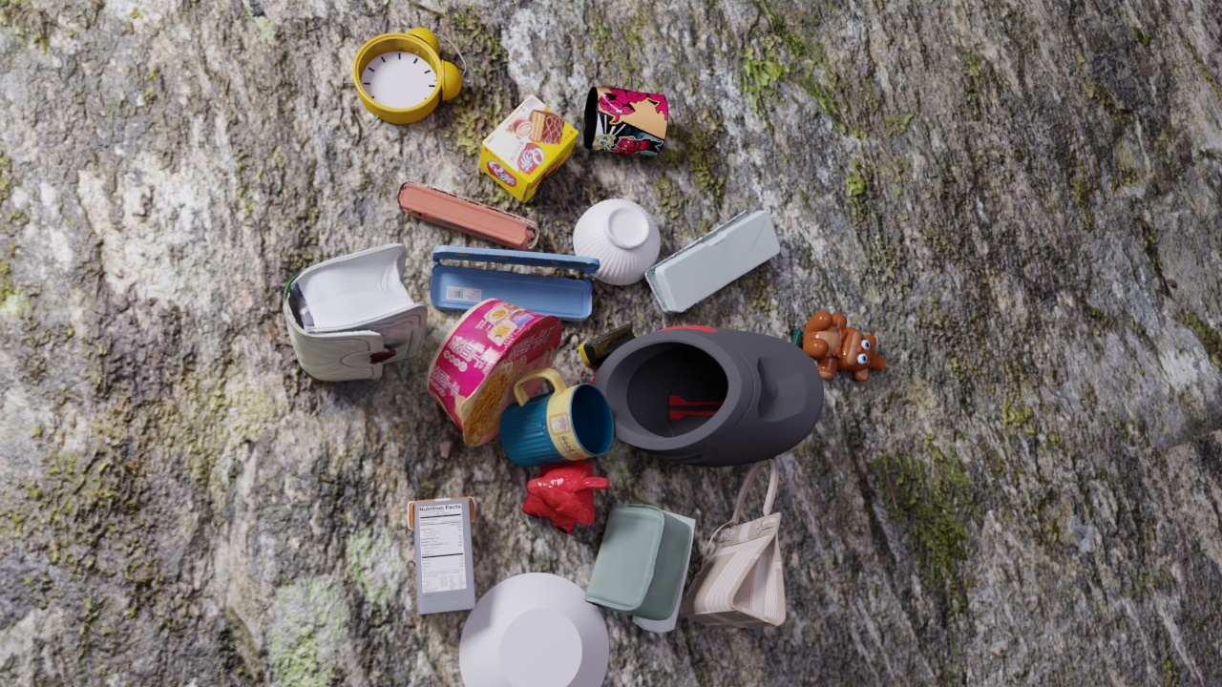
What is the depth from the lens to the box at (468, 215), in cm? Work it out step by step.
Opposite edges: (397, 194), (537, 240)
True size parallel to the image plane ≈ 18.9 cm
Apparent size = √((537 − 397)² + (240 − 194)²) = 147 px
Focal length ≈ 880 px
Distance = focal length × true size / apparent size = 880 × 18.9 / 147 = 113.1 cm
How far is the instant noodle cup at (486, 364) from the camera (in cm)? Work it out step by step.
Opposite edges: (558, 318), (464, 444)
True size parallel to the image plane ≈ 18.1 cm
Apparent size = √((558 − 464)² + (444 − 318)²) = 157 px
Distance = focal length × true size / apparent size = 880 × 18.1 / 157 = 101.5 cm
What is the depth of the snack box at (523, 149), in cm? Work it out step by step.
Opposite edges: (556, 113), (495, 181)
True size parallel to the image plane ≈ 12.0 cm
Apparent size = √((556 − 495)² + (181 − 113)²) = 91 px
Distance = focal length × true size / apparent size = 880 × 12.0 / 91 = 116.0 cm
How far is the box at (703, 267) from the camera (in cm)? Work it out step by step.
Opposite edges: (654, 296), (773, 226)
True size parallel to the image plane ≈ 18.6 cm
Apparent size = √((773 − 654)² + (296 − 226)²) = 138 px
Distance = focal length × true size / apparent size = 880 × 18.6 / 138 = 118.6 cm
